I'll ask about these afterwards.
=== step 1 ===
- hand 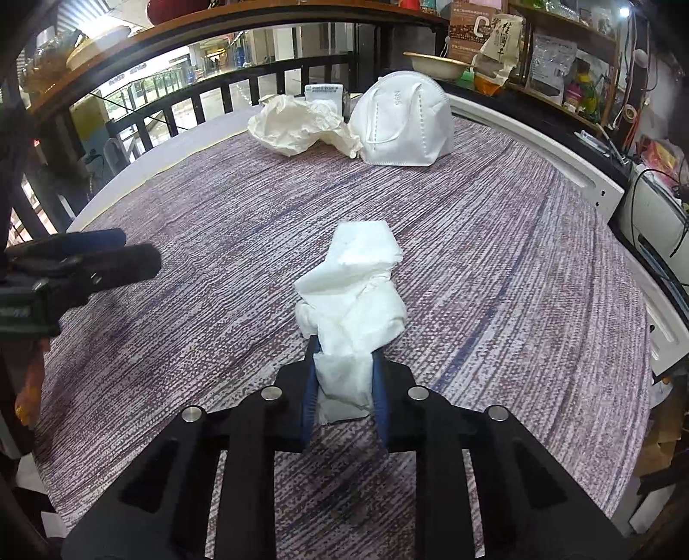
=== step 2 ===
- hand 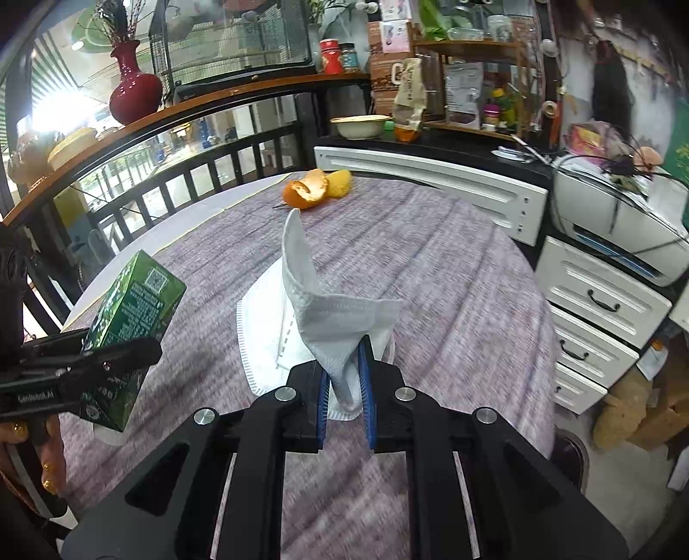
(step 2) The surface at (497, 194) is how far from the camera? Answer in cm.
~53.5 centimeters

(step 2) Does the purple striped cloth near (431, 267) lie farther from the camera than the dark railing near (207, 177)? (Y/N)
N

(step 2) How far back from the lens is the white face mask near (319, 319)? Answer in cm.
~8.9 centimeters

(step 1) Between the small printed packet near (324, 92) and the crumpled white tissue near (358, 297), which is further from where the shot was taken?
the small printed packet

